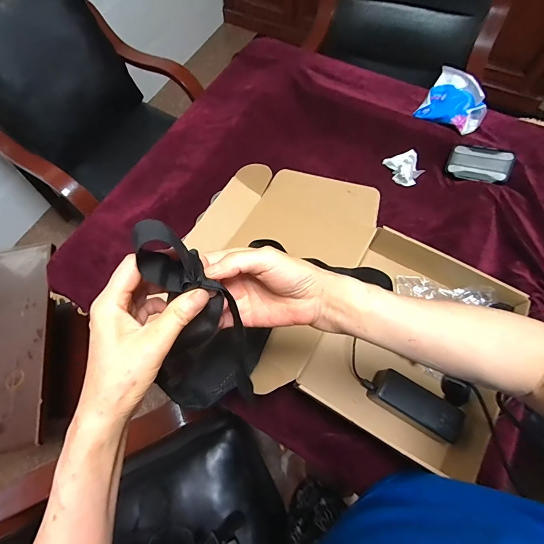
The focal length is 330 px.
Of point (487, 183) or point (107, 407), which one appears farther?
point (487, 183)

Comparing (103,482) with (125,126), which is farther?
(125,126)

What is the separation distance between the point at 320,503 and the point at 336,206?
0.584m

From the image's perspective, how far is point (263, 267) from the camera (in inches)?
11.25

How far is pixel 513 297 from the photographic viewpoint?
590 mm

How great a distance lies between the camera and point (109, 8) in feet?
6.483

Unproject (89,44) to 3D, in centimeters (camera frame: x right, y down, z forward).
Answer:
(-62.5, -77.8, 105.6)

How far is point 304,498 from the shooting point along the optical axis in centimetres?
70.3

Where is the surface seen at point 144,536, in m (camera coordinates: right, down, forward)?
(-0.281, 0.576, 0.704)

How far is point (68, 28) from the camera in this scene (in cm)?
99.2

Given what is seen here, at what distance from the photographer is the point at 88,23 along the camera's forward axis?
3.400 feet

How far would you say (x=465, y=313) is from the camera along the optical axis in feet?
1.051

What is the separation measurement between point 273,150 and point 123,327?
70.0 cm

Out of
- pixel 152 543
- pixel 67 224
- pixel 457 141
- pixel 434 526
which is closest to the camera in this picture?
pixel 434 526

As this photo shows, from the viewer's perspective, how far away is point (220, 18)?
2.212 m

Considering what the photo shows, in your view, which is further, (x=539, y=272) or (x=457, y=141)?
(x=457, y=141)

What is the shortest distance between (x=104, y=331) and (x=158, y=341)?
4.2 centimetres

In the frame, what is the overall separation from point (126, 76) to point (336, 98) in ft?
2.794

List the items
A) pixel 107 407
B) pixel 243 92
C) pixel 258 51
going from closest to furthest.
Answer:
pixel 107 407
pixel 243 92
pixel 258 51

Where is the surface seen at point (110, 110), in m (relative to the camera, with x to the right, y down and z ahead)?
(-0.611, -0.609, 1.180)

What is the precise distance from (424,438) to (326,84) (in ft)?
2.790

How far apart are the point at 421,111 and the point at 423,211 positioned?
0.912 feet

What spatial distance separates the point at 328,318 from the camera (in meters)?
0.319
